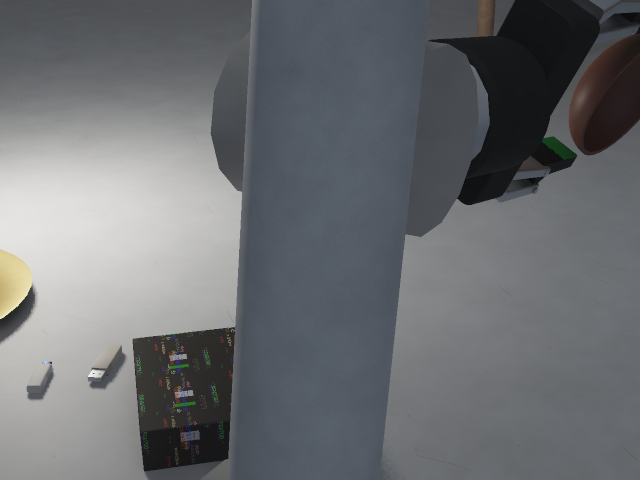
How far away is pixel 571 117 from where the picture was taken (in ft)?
2.048

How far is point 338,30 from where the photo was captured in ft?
1.079

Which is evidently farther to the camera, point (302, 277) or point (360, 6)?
point (302, 277)

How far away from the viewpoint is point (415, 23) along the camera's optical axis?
342 millimetres

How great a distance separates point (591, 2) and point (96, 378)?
0.498 metres

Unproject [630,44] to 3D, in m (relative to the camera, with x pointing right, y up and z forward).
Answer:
(0.194, 0.122, 0.600)

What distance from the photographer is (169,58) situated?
1.846 metres

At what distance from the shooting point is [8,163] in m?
1.306

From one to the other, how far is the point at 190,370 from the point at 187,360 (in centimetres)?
1.6

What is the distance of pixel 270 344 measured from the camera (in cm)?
36.9

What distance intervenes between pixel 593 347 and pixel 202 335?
34.4cm

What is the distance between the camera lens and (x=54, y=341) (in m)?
0.868

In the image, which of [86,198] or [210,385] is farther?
[86,198]

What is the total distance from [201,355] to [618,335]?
1.237 feet

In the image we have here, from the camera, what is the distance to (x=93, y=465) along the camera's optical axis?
70.3cm

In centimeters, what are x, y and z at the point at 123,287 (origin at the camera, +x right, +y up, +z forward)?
(-19.7, -4.8, 96.5)

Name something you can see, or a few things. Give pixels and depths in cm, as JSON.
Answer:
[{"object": "plug", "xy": [39, 377], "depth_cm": 79.9}]

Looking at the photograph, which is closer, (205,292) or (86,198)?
(205,292)
